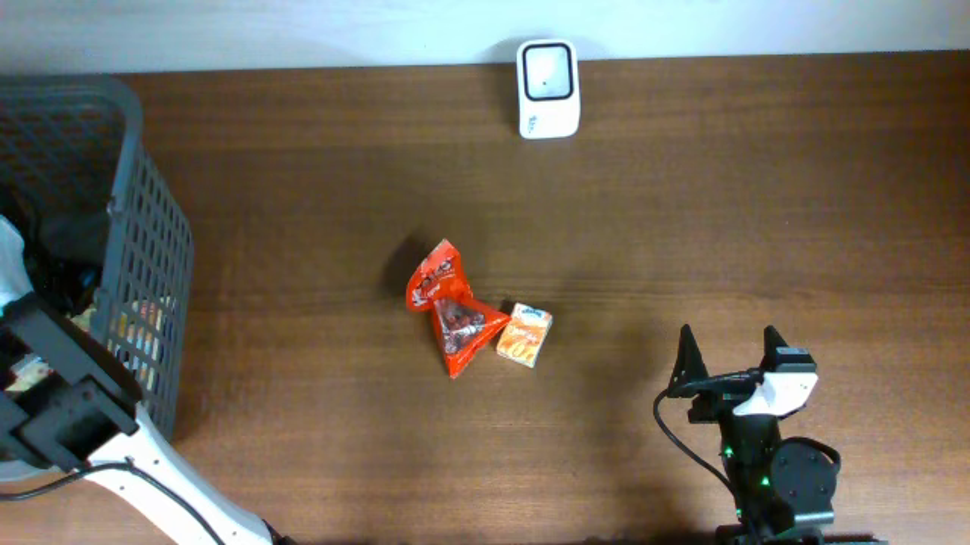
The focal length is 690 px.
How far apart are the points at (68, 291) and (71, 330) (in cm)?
30.0
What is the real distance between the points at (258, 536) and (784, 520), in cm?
48.8
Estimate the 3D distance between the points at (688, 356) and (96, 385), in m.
0.553
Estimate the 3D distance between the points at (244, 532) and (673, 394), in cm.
45.5
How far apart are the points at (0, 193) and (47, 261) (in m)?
0.091
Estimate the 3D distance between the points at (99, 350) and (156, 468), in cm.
11.5
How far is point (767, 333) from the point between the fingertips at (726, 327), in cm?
4.8
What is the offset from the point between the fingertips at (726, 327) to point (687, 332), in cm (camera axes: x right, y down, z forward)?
-5.0, 0.3, -2.0
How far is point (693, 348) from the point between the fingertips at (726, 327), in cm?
6.7
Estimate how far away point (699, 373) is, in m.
0.703
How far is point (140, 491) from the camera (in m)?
0.600
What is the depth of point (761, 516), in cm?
64.6
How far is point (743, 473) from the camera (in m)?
0.677
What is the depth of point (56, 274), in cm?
78.1
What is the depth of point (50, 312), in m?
0.538
